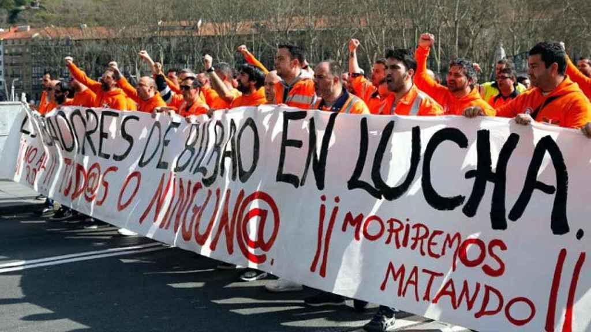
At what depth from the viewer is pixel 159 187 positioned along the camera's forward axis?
7.55 meters

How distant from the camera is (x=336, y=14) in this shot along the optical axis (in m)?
62.2

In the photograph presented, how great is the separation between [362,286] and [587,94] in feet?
16.2

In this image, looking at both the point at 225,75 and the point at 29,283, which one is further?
the point at 225,75

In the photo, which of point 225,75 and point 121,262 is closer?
point 121,262

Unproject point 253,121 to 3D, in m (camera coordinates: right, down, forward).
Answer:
(-0.34, -0.36, 6.58)

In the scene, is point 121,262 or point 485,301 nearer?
point 485,301

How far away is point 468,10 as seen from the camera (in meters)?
53.9

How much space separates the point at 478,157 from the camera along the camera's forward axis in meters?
4.82

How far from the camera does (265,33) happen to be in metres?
71.9

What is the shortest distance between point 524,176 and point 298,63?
3265mm

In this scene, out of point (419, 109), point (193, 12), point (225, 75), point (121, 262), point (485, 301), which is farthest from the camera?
point (193, 12)

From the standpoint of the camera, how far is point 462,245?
4738 mm

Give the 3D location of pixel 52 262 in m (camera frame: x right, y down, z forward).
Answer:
(-2.26, 0.90, 7.56)

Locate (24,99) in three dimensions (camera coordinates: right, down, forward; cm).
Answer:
(-366, -90, 1098)

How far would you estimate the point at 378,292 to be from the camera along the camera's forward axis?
16.8 feet

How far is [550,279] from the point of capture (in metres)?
4.34

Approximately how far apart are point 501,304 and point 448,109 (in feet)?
10.1

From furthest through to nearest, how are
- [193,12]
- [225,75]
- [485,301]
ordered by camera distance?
1. [193,12]
2. [225,75]
3. [485,301]

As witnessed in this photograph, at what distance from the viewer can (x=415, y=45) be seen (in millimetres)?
55000

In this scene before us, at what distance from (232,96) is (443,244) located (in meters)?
4.00

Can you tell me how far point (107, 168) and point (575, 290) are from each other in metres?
5.60

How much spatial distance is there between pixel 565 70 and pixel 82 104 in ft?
22.5
